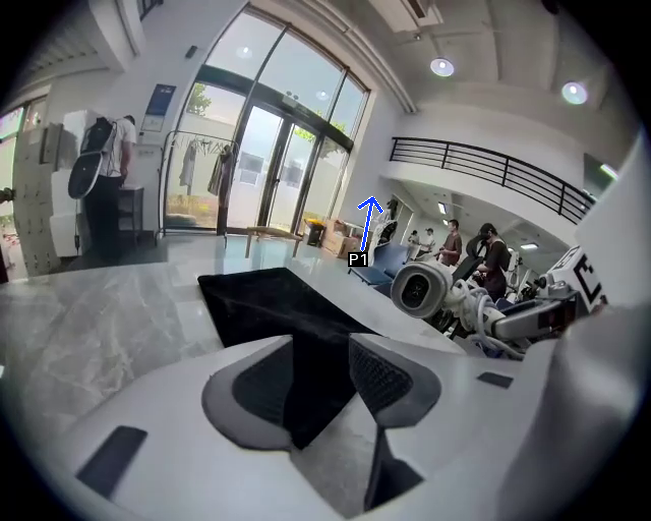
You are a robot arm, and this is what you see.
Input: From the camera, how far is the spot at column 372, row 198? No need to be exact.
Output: I'd estimate 4.1 metres.
